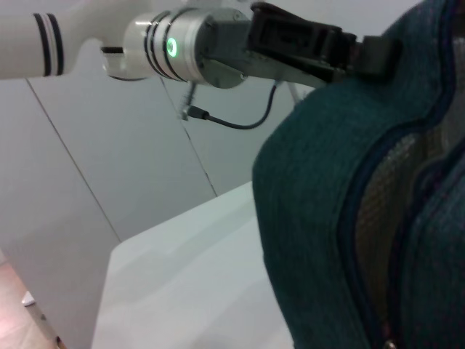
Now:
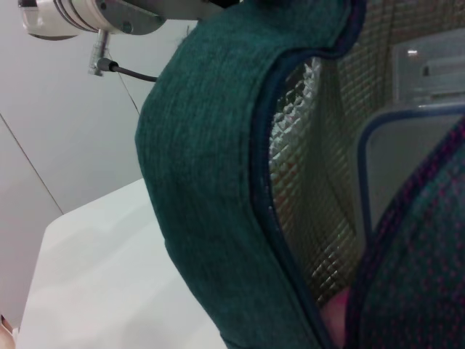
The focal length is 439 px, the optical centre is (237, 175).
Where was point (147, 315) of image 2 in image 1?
[212, 333]
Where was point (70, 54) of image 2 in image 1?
[131, 90]
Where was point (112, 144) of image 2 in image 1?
[167, 173]
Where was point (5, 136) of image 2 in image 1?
[70, 166]
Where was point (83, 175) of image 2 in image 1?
[139, 203]
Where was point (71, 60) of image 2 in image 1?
[131, 96]
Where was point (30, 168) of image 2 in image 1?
[91, 196]
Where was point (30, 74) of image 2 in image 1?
[94, 109]
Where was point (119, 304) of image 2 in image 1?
[185, 322]
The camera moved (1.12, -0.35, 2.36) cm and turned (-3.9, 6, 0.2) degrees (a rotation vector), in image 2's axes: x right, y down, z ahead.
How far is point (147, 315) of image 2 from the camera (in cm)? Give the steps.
Same point in image 1: (212, 333)
Lens distortion: small
Without the rotation = (212, 333) rotated by (3.9, -6, -0.2) degrees = (167, 302)
Shift in x = 167 - 147 = 20 px
Pixels from centre = 167 - 237 = -70 px
Depth = (focal length * move right - pixels from centre * move ahead) / shift = (439 * 1.12 - (-70) * 2.36) / 20 = (491.68 - (-165.2)) / 20 = 656.88 / 20 = 32.8 cm
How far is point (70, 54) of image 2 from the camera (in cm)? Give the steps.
Same point in image 1: (131, 90)
Lens distortion: small
Without the rotation = (131, 90) rotated by (3.9, -6, -0.2) degrees = (78, 56)
Shift in x = 78 - 70 = 8 px, too small to triangulate
Depth ~ 126.9 cm
